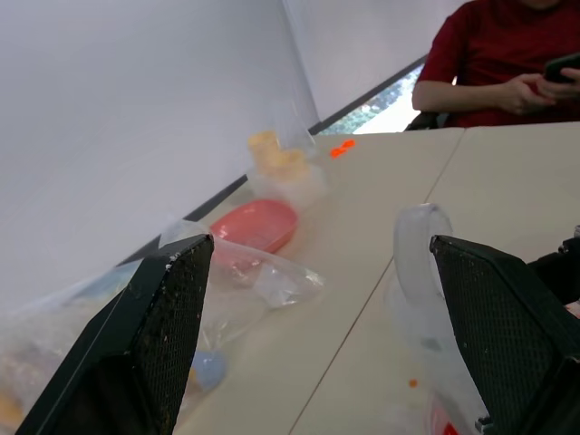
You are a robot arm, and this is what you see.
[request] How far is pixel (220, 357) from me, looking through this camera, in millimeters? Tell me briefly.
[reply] Depth: 354 mm.
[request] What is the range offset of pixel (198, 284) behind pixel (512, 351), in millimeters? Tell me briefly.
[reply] 21 mm more distance.
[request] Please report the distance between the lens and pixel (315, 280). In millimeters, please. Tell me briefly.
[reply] About 420 mm from the camera.
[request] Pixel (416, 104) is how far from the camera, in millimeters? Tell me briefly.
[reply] 1036 mm.
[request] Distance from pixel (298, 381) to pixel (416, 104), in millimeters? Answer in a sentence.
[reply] My estimate is 931 mm.
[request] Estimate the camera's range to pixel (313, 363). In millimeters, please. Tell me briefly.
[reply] Approximately 342 mm.
